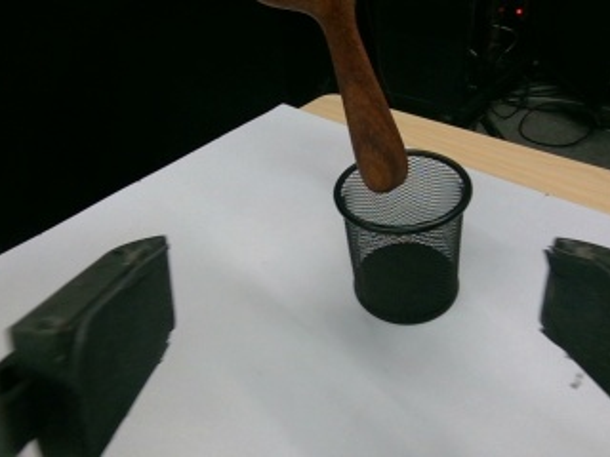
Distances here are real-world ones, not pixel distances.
Q: What is the direct line distance between the point at (243, 242) and the point at (450, 219)? Use a full sentence.
A: The actual distance between the point at (243, 242) and the point at (450, 219) is close to 22.4 cm.
Q: Estimate depth: the point at (525, 195). Use a full sentence.
A: The camera sees the point at (525, 195) at a depth of 38.6 cm.
Q: How far do you reckon the point at (525, 195) is from the point at (227, 202)? Use a full sentence.
A: Taking depth into account, the point at (525, 195) and the point at (227, 202) are 30.6 cm apart.
Q: Is the point at (567, 155) nearer than 74 cm to the camera or not? Yes or no?
A: no
Q: So how far away from us is the point at (227, 202) in this picture? Use a full sentence.
A: From where the picture was taken, the point at (227, 202) is about 46.7 cm away.
Q: How far is the point at (161, 71) beyond the point at (69, 233) as seen from the camera? Use a full sentence.
A: Relative to the camera, the point at (161, 71) is deeper than the point at (69, 233) by 27.1 cm.
Q: How do the point at (243, 242) and the point at (450, 219) compare, which is closer to the camera? Use a full sentence.
A: Between the point at (243, 242) and the point at (450, 219), the one that comes first in depth is the point at (450, 219).
